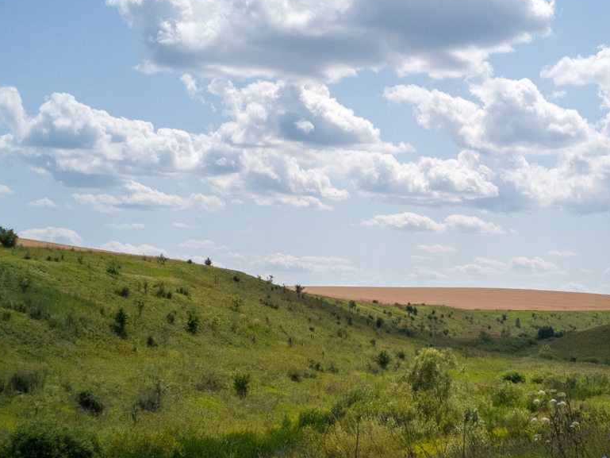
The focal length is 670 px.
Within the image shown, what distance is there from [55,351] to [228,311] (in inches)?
803

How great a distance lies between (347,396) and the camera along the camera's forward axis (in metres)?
25.1

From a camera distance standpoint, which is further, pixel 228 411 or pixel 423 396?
pixel 228 411

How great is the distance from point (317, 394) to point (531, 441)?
2569cm

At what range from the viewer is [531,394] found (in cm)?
2310

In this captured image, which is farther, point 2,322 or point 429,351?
point 2,322

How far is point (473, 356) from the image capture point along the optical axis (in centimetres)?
5727

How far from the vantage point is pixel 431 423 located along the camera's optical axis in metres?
16.0

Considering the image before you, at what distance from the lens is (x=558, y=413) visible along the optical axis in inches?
455

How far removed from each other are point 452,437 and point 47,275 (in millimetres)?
41932

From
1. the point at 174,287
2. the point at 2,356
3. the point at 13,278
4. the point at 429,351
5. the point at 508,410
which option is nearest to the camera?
the point at 508,410

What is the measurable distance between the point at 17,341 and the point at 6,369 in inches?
175

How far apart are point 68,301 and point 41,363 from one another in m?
11.6

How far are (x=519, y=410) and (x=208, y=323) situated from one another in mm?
35981

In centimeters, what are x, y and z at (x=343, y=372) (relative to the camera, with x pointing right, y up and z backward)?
(297, -959, -4486)

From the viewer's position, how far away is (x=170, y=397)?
31.9 meters

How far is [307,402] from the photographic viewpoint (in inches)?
1245

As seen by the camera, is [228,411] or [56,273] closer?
[228,411]

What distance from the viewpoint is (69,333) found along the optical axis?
134 feet

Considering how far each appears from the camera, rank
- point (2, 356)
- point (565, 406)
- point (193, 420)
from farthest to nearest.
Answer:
point (2, 356)
point (193, 420)
point (565, 406)

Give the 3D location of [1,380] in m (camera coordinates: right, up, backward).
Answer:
(-11.96, -6.29, -31.14)

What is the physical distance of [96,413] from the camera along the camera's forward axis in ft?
96.8

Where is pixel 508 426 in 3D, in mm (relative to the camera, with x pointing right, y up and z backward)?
(4718, -4555, -14666)
